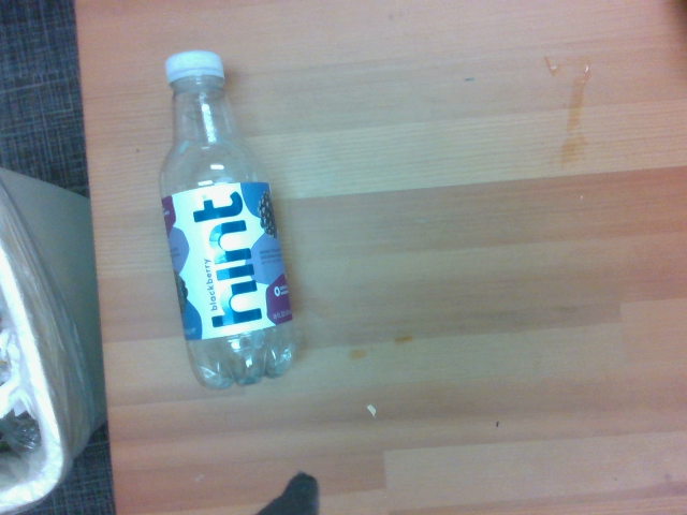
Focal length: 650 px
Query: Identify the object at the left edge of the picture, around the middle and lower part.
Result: It is a pale bin with a clear plastic liner.
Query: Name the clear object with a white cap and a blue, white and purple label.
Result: A plastic hint water bottle.
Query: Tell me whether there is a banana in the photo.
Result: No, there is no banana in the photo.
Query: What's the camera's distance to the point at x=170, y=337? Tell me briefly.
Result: Looks like 42.8 cm.
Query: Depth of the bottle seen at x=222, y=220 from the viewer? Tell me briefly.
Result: It's about 37.1 cm away.
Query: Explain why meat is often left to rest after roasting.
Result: Resting lets the juices settle back through the meat, so less runs out when it is cut.
